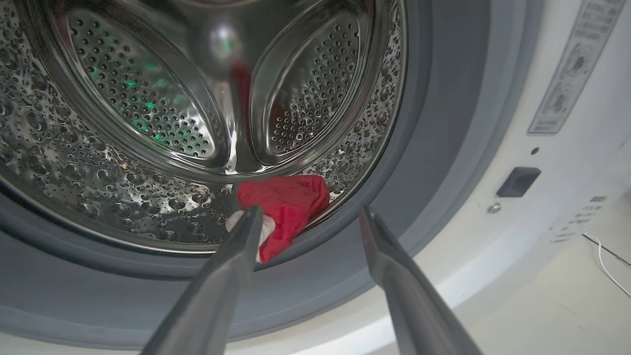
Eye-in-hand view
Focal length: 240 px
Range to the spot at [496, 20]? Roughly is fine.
approx. 0.07 m

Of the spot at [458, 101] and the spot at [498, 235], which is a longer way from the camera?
the spot at [498, 235]

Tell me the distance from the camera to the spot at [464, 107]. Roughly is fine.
approx. 0.09 m

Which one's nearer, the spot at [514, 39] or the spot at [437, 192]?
the spot at [514, 39]

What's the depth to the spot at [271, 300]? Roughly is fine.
approx. 0.16 m

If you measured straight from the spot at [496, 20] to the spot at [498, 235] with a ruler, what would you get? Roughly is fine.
approx. 0.14 m

